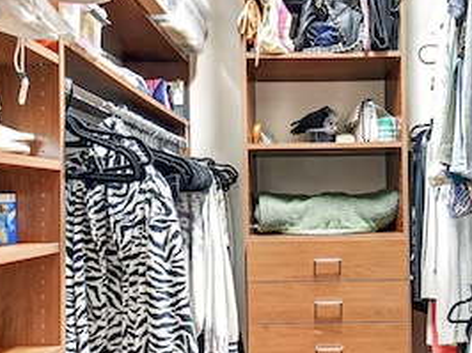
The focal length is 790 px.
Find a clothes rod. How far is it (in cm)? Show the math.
Pixel: (125, 116)
Edges: (66, 89), (187, 146)
Apparent span = √((187 - 66)² + (146 - 89)²) = 134 px
Real span ≈ 34.9 cm
Distance = focal length × real span / apparent span = 790 × 34.9 / 134 = 205.8 cm
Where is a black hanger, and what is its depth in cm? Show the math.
Pixel: (114, 146)
Edges: (66, 125), (144, 174)
Apparent span = √((144 - 66)² + (174 - 125)²) = 92 px
Real span ≈ 22.0 cm
Distance = focal length × real span / apparent span = 790 × 22.0 / 92 = 188.9 cm
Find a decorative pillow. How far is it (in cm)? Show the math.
Pixel: (327, 213)
Edges: (256, 215), (396, 210)
Apparent span = √((396 - 256)² + (215 - 210)²) = 140 px
Real span ≈ 52.4 cm
Distance = focal length × real span / apparent span = 790 × 52.4 / 140 = 295.7 cm
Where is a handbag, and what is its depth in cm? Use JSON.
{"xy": [380, 6], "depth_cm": 293.9}
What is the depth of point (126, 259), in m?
1.894
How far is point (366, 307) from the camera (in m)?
2.862
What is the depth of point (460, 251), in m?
2.691
